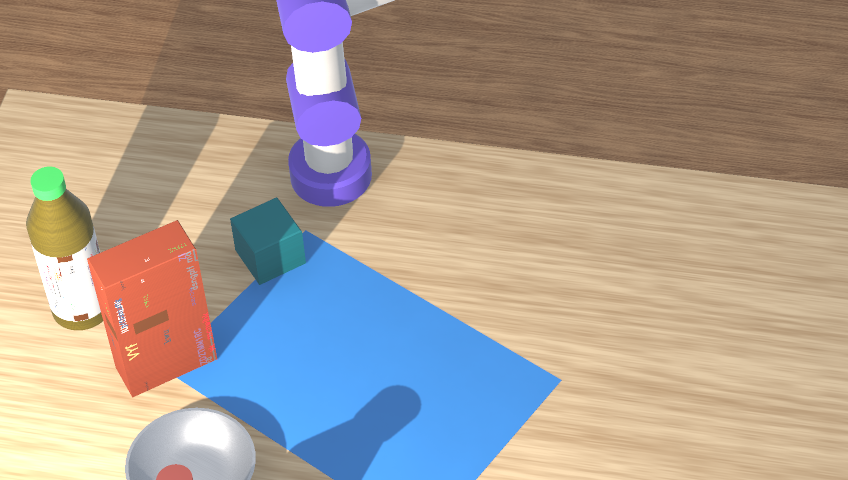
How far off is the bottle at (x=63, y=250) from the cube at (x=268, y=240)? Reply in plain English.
~0.20 meters
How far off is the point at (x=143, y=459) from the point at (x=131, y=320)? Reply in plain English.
~0.13 meters
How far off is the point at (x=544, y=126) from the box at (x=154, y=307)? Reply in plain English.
~1.34 meters
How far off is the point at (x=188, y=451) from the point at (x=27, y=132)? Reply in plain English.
~0.46 meters
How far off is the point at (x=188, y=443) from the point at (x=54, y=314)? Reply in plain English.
~0.20 meters
